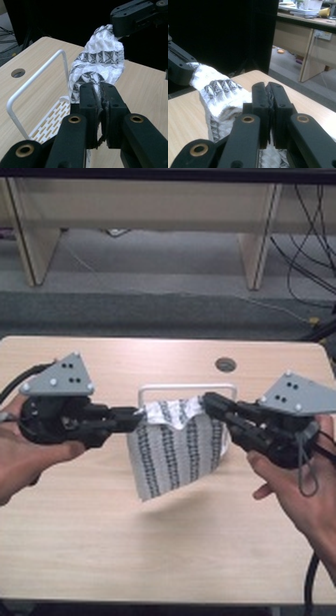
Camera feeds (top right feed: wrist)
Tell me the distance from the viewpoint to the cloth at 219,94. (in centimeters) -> about 12.8 cm
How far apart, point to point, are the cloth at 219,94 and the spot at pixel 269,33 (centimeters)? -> about 142.2 cm
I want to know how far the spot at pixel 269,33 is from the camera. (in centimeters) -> about 144.8 cm
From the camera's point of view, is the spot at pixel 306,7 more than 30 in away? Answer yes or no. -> yes
